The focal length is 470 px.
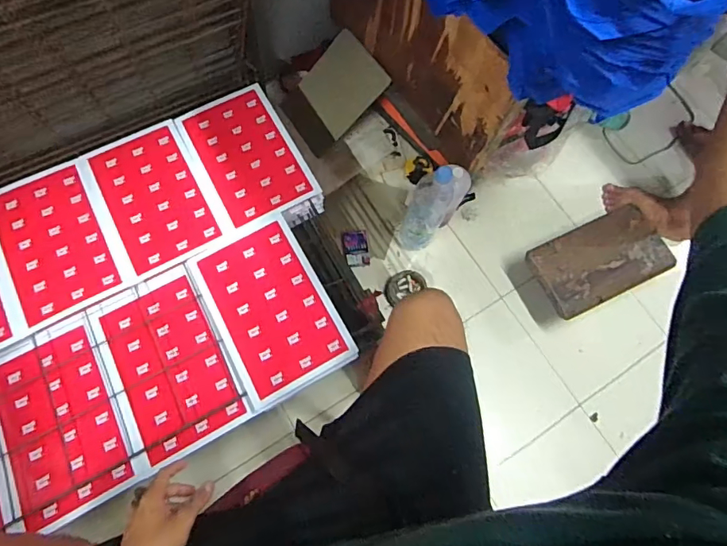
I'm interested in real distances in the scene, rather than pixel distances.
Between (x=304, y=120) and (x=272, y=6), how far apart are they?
0.964 ft

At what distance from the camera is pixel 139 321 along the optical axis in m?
0.91

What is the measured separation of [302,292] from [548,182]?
782 mm

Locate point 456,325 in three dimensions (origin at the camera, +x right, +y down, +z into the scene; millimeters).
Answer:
(132, 72, 696)

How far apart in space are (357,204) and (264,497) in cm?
77.8

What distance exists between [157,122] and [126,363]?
1.693 ft

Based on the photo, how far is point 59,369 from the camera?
0.88 meters

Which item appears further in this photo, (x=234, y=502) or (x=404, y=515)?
(x=234, y=502)

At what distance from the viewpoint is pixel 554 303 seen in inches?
46.12

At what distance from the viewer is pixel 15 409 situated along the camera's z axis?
2.796 feet

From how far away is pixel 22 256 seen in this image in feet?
2.94

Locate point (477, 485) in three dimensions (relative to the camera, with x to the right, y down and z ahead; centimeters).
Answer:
(13.5, 25.3, 60.2)

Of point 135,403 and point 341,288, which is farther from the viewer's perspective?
point 341,288

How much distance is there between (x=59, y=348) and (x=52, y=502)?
26.0cm

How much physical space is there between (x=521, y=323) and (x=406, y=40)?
74.6cm

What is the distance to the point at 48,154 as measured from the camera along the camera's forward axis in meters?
0.94

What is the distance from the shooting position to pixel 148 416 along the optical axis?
0.86 meters

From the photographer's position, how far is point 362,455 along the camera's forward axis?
1.843ft

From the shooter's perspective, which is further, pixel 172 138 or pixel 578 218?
pixel 578 218

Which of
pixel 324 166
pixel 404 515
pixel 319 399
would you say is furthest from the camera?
pixel 324 166

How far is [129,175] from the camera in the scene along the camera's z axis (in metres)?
0.96

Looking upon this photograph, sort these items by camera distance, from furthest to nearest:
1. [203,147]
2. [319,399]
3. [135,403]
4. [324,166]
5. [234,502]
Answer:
[324,166]
[319,399]
[203,147]
[135,403]
[234,502]

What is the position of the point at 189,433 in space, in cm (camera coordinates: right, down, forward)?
(-31.2, 28.3, 85.7)
